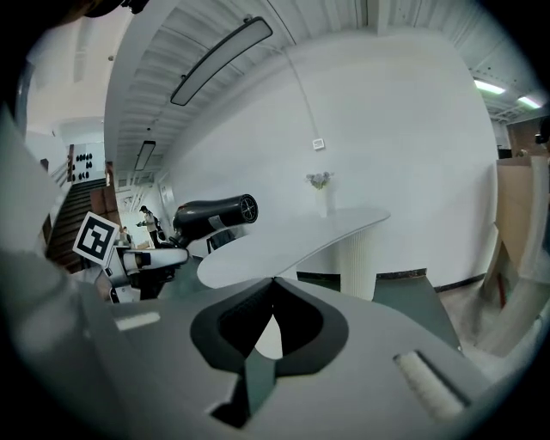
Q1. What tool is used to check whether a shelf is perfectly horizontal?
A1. A spirit level

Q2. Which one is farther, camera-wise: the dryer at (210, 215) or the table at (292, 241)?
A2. table

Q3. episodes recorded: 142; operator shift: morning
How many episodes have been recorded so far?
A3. 142 episodes

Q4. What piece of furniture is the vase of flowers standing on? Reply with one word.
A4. Table

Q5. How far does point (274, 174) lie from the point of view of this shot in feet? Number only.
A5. 4.2

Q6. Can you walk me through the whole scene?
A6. A wide, round-edged view looks out over a gripper with dark jaws into a white room with a ribbed ceiling and long light fixtures. A pale curved table with a fluted base stands near the wall, with a vase of flowers on it. To the left are a black hair dryer, a square black-and-white marker, and a staircase farther back.

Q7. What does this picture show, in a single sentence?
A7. It shows a fisheye view from a gripper facing a black hair dryer and a white curved table in a bright white room.

